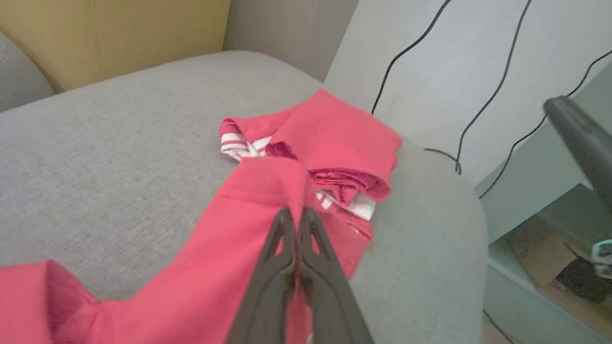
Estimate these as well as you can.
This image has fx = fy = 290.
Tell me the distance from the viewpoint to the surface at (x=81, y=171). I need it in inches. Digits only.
9.7
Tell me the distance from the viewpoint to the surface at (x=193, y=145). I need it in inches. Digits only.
12.6
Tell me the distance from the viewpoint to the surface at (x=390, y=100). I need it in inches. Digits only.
32.3
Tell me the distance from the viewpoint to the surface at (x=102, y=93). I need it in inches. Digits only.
13.3
